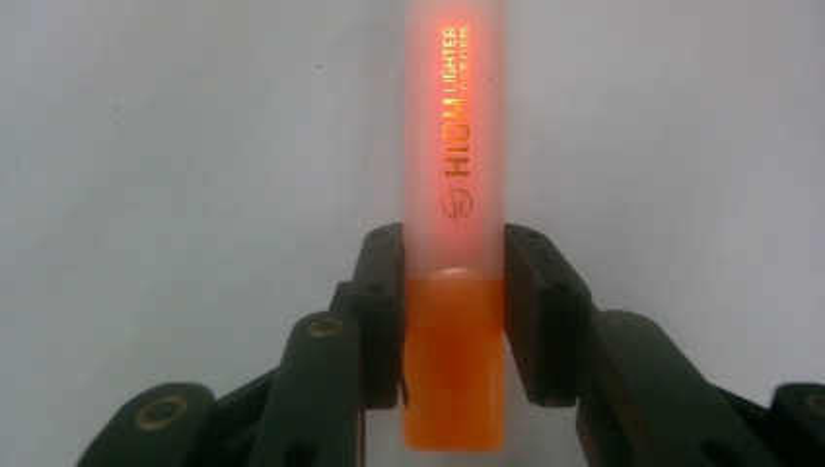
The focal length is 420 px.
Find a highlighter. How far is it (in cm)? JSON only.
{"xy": [454, 80], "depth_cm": 8.6}
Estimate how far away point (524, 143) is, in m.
0.129
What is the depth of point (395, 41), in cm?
13.1
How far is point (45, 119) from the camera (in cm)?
12.3
